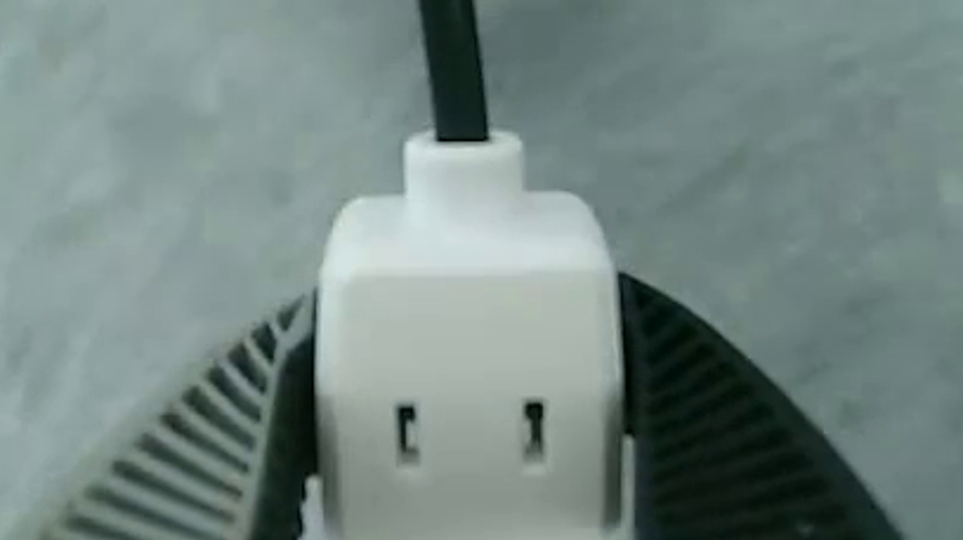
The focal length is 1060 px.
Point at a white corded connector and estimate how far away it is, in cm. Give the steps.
Pixel: (470, 303)
Edge pixels: (320, 417), (620, 410)
Span in pixels = √((620 - 320)² + (417 - 410)²) = 300 px
Actual span ≈ 3.1 cm
Distance from the camera = focal length · actual span / span in pixels = 1060 · 3.1 / 300 = 11.0 cm
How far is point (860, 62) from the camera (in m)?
0.198
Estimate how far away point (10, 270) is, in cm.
23.5
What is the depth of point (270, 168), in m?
0.222
